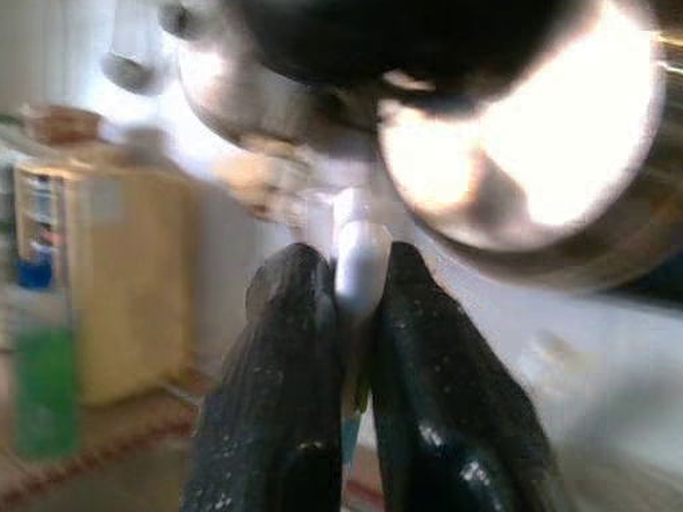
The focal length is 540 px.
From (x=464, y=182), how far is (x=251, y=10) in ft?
0.708

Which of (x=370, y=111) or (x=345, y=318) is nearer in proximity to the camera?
(x=345, y=318)

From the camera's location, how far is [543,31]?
374 millimetres

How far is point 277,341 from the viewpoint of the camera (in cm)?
6.8

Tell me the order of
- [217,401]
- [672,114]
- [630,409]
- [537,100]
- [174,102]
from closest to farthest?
[217,401], [672,114], [537,100], [630,409], [174,102]

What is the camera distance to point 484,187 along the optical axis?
0.426 m

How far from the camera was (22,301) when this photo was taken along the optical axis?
1.661 ft

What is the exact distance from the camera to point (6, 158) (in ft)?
2.322

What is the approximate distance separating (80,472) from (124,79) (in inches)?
20.56

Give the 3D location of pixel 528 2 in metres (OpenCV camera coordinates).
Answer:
(0.126, -0.171, 0.364)

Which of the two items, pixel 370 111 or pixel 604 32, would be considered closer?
pixel 604 32

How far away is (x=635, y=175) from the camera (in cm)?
35.1

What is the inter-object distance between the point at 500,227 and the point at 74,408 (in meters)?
0.460

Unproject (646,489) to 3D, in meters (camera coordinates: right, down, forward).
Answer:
(0.219, 0.168, 0.407)

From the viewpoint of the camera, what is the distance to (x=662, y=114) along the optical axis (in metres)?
0.338

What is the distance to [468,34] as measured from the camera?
37.0 centimetres

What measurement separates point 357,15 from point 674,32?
0.194m
